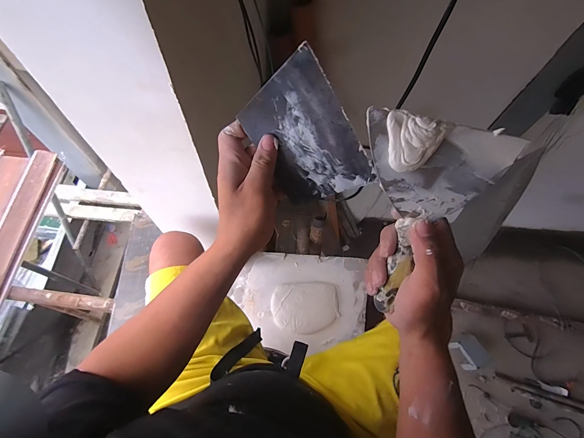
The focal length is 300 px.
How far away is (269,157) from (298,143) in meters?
0.035

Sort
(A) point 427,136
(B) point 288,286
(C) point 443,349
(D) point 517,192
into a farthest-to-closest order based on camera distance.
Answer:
1. (D) point 517,192
2. (B) point 288,286
3. (C) point 443,349
4. (A) point 427,136

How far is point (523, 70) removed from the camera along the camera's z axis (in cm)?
157.2

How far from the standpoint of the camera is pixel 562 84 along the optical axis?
157.6cm

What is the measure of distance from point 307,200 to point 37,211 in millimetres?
1067

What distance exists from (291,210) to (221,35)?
733mm

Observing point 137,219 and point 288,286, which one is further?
point 137,219

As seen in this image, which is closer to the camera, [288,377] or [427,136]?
[427,136]

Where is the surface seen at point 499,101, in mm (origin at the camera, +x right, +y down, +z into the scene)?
(1175, -667, 1726)

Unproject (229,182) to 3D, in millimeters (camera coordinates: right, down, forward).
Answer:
(-63, -37, 306)

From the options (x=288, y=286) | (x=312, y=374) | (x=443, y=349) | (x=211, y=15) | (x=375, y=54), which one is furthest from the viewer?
(x=375, y=54)

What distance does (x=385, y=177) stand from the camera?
0.285m

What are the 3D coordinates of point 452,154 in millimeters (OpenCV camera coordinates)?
(146, -58, 277)

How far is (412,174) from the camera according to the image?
0.284 meters

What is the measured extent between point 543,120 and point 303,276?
186.1 cm

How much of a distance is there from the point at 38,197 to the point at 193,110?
107.1 cm

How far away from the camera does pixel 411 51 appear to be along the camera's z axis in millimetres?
1565

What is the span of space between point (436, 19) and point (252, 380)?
1.715 metres

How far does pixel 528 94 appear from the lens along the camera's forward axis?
1.653 metres

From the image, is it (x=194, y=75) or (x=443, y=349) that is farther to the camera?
(x=194, y=75)

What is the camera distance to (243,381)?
1.444 ft

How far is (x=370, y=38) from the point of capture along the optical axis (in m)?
1.575

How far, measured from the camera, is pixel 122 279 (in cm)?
111.5
